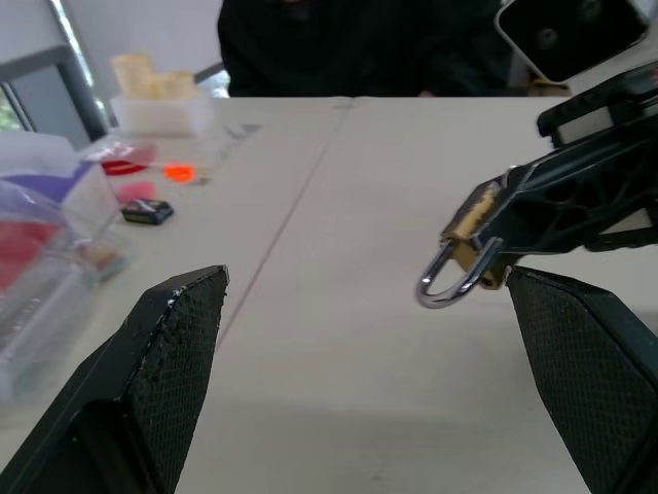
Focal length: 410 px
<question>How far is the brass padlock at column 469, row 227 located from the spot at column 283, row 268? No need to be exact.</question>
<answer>Close to 243mm.</answer>
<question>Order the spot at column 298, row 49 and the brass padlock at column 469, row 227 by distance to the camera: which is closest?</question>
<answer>Pretty sure it's the brass padlock at column 469, row 227.</answer>
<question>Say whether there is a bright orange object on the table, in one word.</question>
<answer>Yes</answer>
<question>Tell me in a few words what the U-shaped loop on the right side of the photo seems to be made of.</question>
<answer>Shiny, silvery metal.</answer>
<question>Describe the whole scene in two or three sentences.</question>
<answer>A pale tabletop with a thin reddish line running along it is seen between two dark, textured gripper fingers. On the right, another black gripper or tool holds a small brass padlock with a silvery shackle. Blurry plastic bags, containers and small colourful items sit on the left, and someone in dark clothing is at the far side of the table.</answer>
